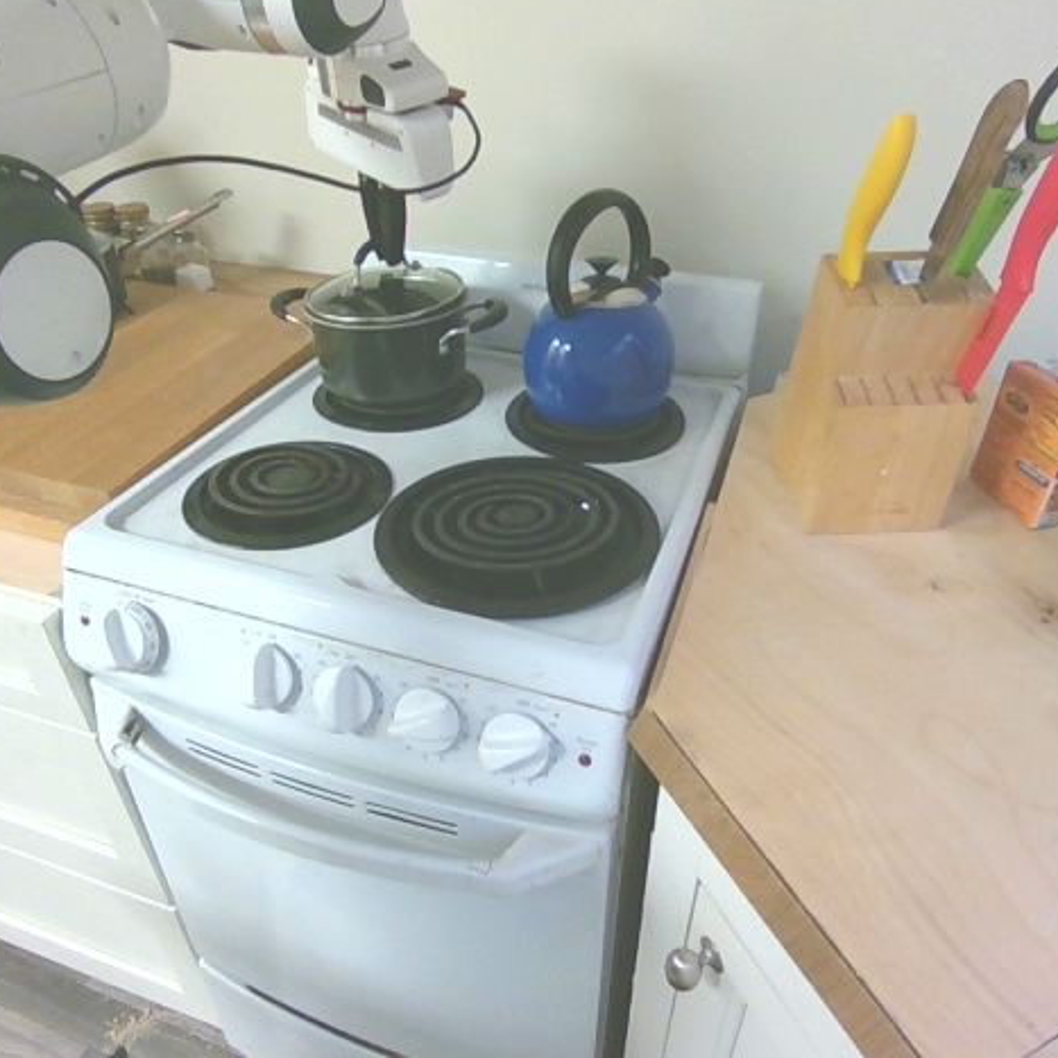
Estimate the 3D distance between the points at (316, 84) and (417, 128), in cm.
15.8
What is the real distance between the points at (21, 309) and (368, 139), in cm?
49.3
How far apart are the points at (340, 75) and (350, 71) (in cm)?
1.3
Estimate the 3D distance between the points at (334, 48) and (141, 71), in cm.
22.8
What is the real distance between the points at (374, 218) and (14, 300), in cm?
53.5
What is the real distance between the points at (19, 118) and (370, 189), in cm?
45.5
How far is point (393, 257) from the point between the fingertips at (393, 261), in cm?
1.5
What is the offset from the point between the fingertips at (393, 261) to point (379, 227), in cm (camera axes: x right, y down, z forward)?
-0.9, -2.5, -3.4
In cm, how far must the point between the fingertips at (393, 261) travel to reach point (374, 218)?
5.1
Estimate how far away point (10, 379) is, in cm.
41.5
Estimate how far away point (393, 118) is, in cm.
75.4
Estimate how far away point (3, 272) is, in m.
0.396
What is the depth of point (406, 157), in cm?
78.0
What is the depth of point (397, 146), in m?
0.787
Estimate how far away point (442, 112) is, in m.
0.769
